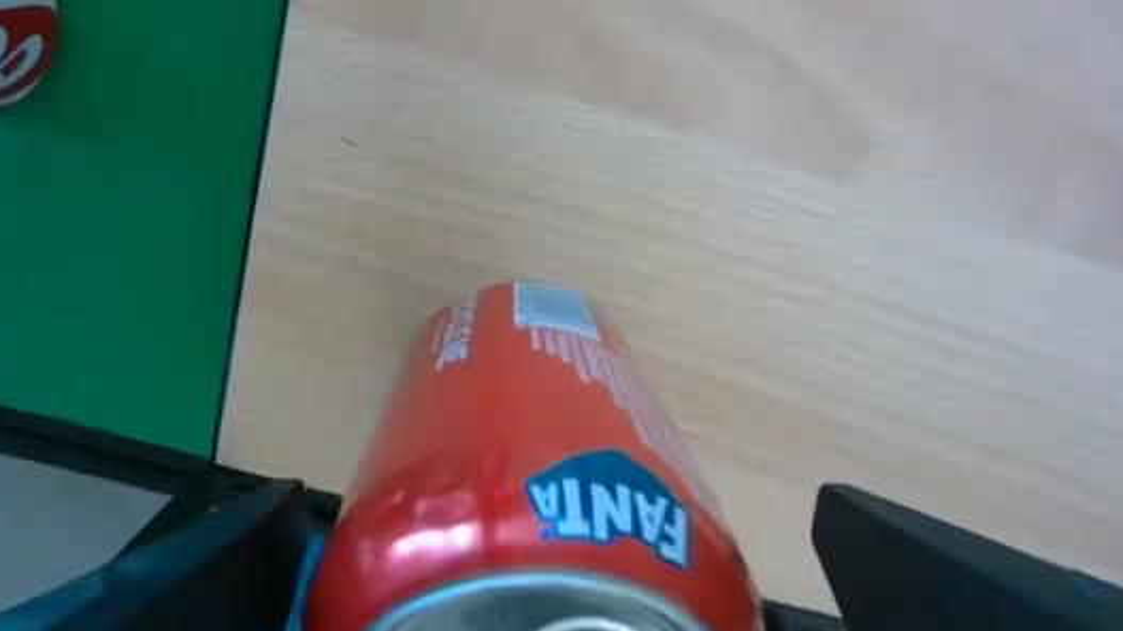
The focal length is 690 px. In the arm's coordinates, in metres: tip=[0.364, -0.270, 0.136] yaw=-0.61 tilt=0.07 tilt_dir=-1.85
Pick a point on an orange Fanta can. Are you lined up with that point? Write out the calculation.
Orange Fanta can: pixel (527, 565)
Going straight down, the gripper lands at: (564, 511)
Gap right in the image ≈ -0.008 m
Gap up in the image ≈ 0.009 m (measured in the arm's xy plane; from this camera angle, the point appears below the landing spot)
Image right, in the arm's axes = (cos(yaw), sin(yaw)) = (cos(-0.61), sin(-0.61)) = (0.820, -0.573)
Image up, in the arm's axes = (-sin(yaw), cos(yaw)) = (0.573, 0.820)
Move = gap right × image right + gap up × image up = -0.008 × (0.820, -0.573) + 0.009 × (0.573, 0.820) = (-0.001, 0.012) m
New position = tip + move = (0.364, -0.270) + (-0.001, 0.012) = (0.363, -0.258) m
Distance to move = √((-0.001)² + 0.012²) = 0.012 m
Lined up (within 0.02 m)? 0.012 < 0.02, so yes
